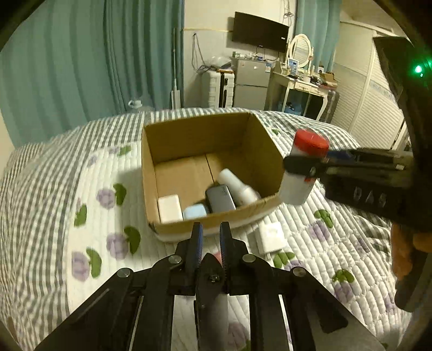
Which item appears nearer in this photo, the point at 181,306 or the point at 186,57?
the point at 181,306

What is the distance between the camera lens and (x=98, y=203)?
10.39 inches

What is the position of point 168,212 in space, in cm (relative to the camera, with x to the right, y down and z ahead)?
(-7.1, 4.8, 28.1)

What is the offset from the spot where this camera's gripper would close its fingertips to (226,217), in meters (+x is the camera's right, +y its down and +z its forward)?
(0.022, 0.007, 0.083)

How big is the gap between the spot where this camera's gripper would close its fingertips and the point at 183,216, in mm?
159

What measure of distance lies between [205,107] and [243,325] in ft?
6.290

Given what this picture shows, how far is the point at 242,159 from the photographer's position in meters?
0.386

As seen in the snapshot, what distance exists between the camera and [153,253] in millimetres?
252

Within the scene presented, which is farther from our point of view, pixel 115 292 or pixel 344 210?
pixel 344 210

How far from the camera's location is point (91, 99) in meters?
1.120

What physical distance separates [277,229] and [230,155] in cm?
20.1

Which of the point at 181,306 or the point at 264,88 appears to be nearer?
the point at 181,306

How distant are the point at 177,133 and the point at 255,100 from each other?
173.4cm

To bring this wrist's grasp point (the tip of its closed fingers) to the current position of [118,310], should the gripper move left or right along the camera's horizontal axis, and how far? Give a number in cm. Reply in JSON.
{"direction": "left", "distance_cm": 3.5}

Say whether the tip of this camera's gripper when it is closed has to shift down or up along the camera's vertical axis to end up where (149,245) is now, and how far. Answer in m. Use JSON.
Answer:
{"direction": "down", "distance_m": 0.069}

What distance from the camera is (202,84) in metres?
1.647

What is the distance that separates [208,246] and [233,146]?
235mm

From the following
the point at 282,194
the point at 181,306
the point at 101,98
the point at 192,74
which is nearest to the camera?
the point at 282,194

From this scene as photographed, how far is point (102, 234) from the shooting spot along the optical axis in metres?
0.236

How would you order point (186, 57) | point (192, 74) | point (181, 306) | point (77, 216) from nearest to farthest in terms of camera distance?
point (181, 306), point (77, 216), point (186, 57), point (192, 74)

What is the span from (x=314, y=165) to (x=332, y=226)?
0.250 metres

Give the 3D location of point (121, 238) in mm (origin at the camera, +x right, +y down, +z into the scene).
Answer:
(-152, 92, 247)

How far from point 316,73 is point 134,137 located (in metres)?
2.606

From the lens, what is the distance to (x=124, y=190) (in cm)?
30.3

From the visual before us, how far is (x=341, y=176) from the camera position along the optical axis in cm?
6.9

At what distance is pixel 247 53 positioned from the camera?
1535 mm

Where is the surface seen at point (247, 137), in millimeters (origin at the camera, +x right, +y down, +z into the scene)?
(84, -106, 353)
